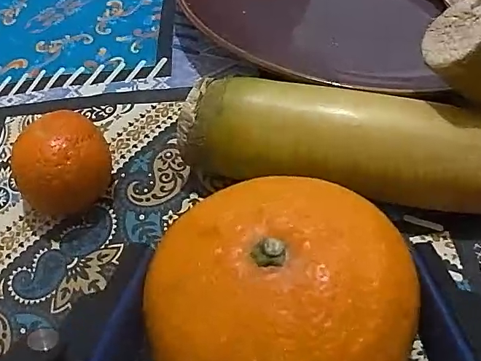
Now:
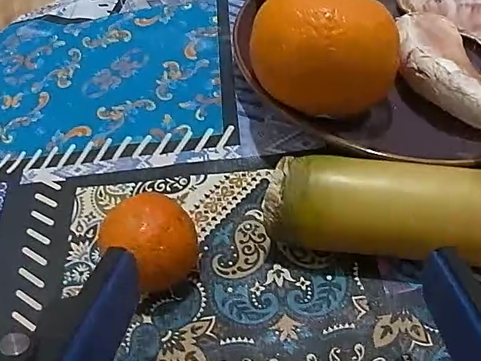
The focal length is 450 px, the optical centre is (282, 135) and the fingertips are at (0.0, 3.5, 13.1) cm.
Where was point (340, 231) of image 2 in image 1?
[260, 156]
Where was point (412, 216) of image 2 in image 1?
[340, 144]
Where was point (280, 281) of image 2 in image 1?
[195, 210]
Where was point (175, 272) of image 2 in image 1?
[82, 191]
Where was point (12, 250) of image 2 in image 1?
out of view
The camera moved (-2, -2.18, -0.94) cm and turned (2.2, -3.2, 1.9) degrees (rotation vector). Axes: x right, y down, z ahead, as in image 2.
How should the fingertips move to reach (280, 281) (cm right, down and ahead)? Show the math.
Match in image 1: (195, 210)
Lens distortion: small
Without the rotation = (195, 210) rotated by (-2.2, 3.2, -1.9) degrees = (223, 230)
Disparity in x = 223 - 280 = -57 px
Pixels from centre = 223 - 282 = -59 px
Depth = (focal length * move right - pixels from centre * move ahead) / disparity = (450 * (-2) - (-59) * (-0.94)) / (-57) = (-900 - 55.46) / (-57) = -955.46 / (-57) = 16.8 cm
Right of the camera ≈ -0.1 cm
Down from the camera ≈ 5.7 cm
Offset = (right, down, depth) - fingertips = (-0.1, 5.7, 16.8) - (0.0, 3.5, 13.1) = (-0.1, 2.2, 3.7) cm
Between the fingers? no
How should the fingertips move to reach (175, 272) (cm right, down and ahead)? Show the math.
Match in image 1: (82, 191)
Lens distortion: too large to triangulate
Estimated depth ≈ 14.8 cm
Right of the camera ≈ -3.7 cm
Down from the camera ≈ 4.8 cm
Offset = (right, down, depth) - fingertips = (-3.7, 4.8, 14.8) - (0.0, 3.5, 13.1) = (-3.7, 1.3, 1.7) cm
Between the fingers? maybe
